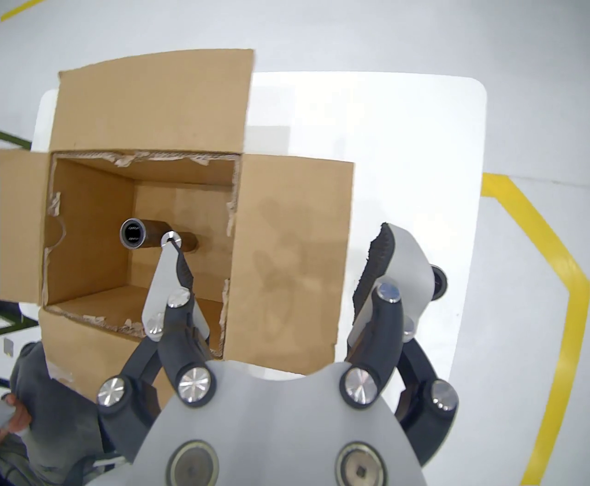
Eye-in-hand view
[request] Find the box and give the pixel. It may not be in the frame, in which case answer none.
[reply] (296, 258)
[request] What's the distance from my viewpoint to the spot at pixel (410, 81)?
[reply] 34.7 cm
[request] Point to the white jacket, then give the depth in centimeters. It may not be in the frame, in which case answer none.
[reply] none
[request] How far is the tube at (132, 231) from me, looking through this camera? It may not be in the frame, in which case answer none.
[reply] 37.7 cm
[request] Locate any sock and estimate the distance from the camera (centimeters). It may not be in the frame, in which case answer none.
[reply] none
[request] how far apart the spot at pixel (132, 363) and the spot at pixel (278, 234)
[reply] 16.9 cm
